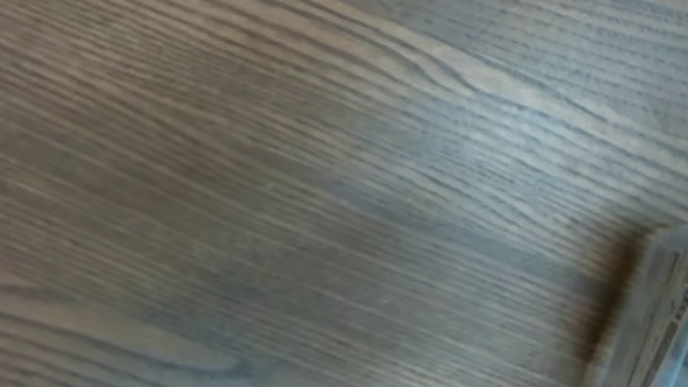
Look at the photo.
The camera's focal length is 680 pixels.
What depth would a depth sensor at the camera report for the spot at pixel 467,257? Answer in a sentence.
The depth of the spot at pixel 467,257 is 29.6 cm.

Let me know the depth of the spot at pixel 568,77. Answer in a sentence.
From the lens, the spot at pixel 568,77 is about 28.8 cm away.

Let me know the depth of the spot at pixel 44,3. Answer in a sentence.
In camera coordinates, the spot at pixel 44,3 has a depth of 29.3 cm.

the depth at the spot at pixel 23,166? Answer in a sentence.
The camera's distance to the spot at pixel 23,166 comes out to 29.9 cm.

